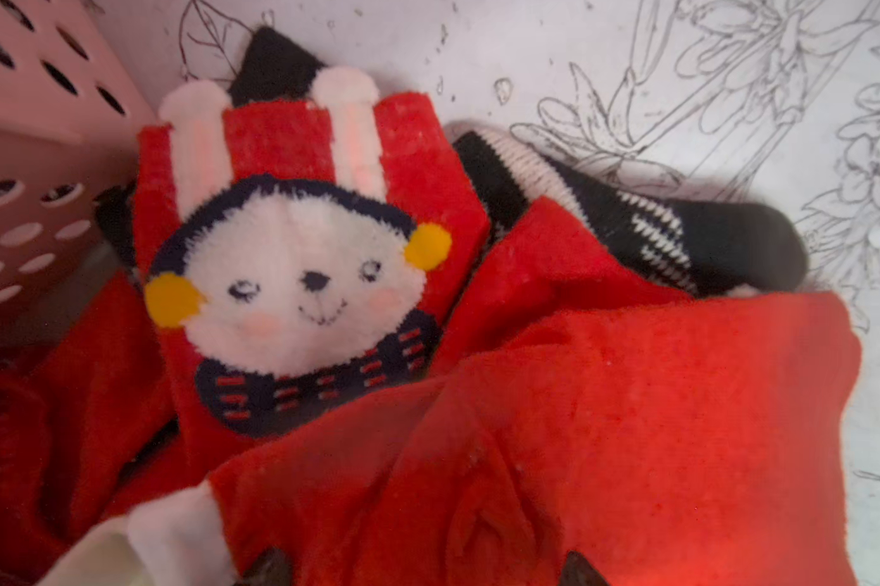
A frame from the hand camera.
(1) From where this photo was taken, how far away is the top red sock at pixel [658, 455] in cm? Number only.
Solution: 9.8
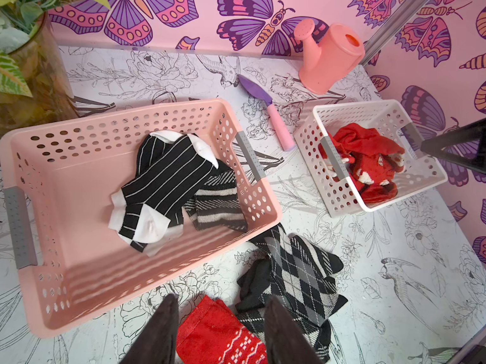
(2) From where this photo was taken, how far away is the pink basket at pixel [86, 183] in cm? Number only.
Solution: 31.5
